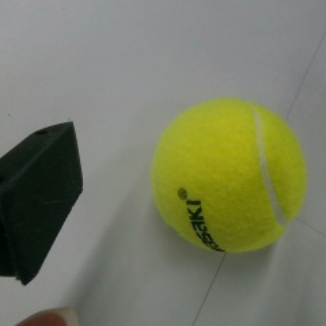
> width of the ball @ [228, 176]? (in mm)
60 millimetres, roughly.
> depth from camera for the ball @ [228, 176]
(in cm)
Maybe 10.0 centimetres.
